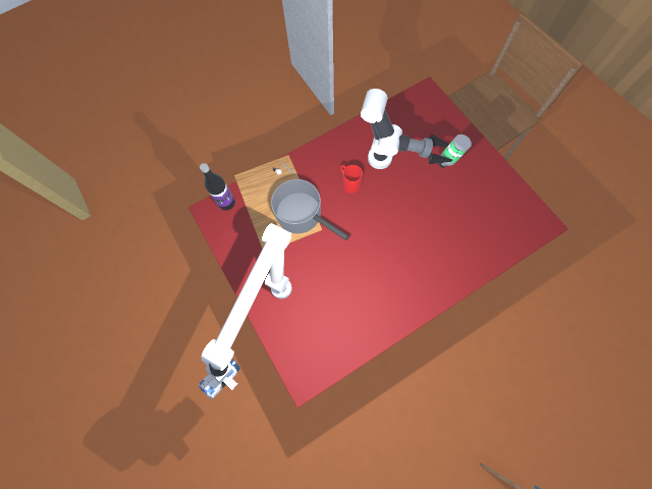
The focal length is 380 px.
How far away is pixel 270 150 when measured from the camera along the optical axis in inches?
105.92

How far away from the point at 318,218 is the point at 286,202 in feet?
0.738

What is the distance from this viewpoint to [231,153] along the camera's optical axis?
2.692 metres

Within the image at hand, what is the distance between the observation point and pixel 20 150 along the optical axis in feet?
6.958

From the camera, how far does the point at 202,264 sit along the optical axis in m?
2.424

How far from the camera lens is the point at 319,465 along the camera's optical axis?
2.029 m

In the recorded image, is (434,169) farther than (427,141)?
Yes

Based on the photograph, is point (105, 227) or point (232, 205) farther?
point (105, 227)

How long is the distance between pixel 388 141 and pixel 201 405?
176.8 centimetres

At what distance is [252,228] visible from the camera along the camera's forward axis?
5.306 feet

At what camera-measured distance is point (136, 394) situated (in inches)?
85.63

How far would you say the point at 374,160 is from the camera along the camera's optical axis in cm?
167.0

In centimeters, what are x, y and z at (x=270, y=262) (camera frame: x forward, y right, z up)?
(113.3, -16.7, -5.4)

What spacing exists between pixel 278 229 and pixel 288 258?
0.437m

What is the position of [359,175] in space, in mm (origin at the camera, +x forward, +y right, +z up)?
(1640, 144, 299)

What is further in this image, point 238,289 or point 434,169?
point 434,169

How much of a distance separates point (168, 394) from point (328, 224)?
4.879ft

